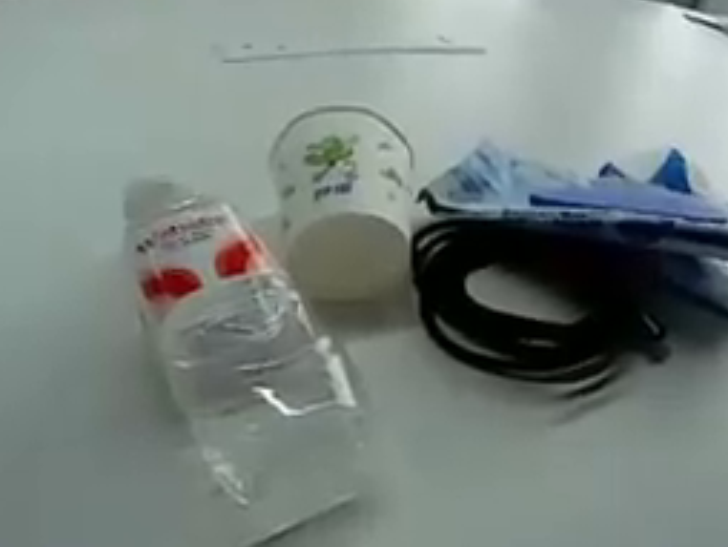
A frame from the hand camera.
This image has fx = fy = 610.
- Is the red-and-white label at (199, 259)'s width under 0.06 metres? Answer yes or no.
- Yes
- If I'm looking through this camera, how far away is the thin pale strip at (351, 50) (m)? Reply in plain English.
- Seen from the camera, the thin pale strip at (351, 50) lies at a depth of 0.571 metres.
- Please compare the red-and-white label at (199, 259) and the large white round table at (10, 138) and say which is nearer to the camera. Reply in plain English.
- Measured from the camera, the closer of the red-and-white label at (199, 259) and the large white round table at (10, 138) is the red-and-white label.
